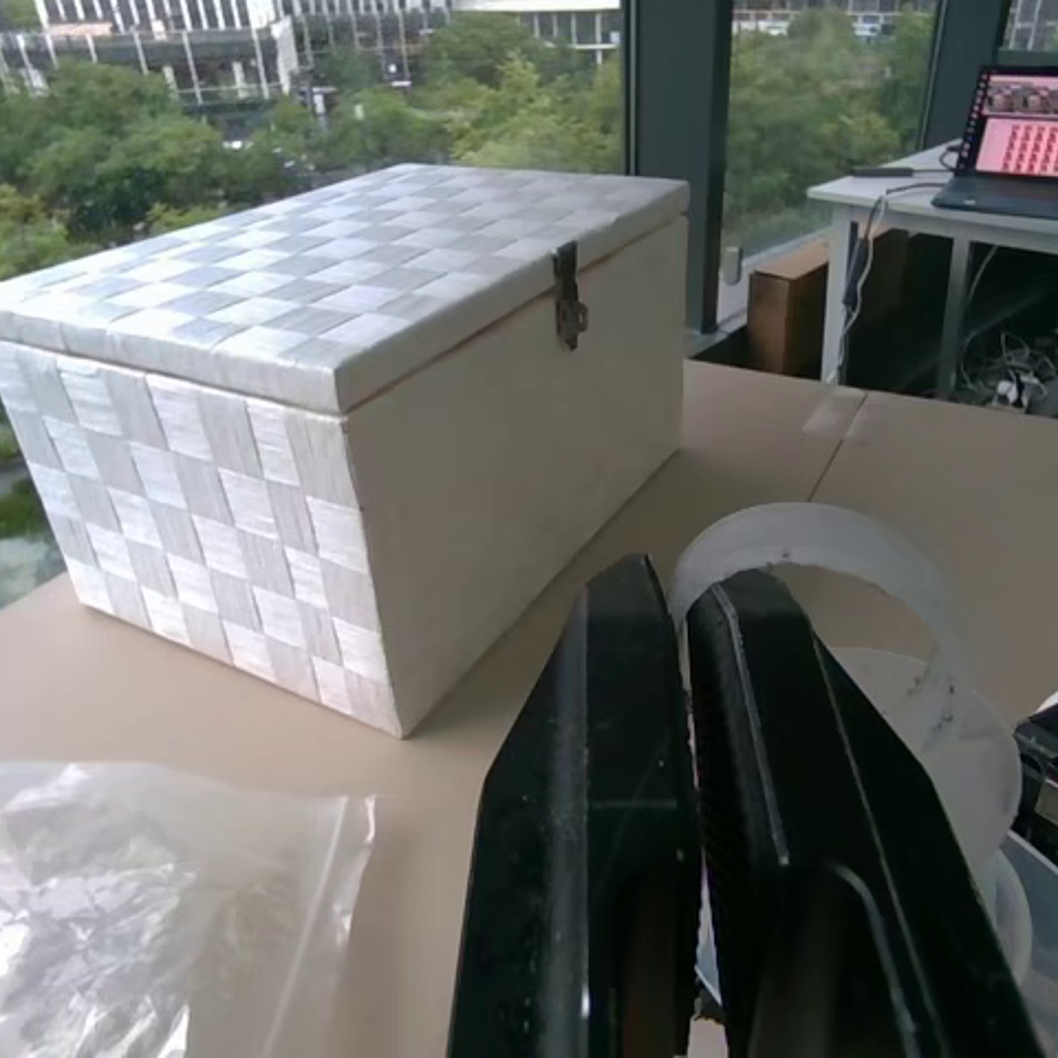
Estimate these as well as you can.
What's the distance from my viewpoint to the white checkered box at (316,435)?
11.9in
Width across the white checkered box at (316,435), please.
13.8in
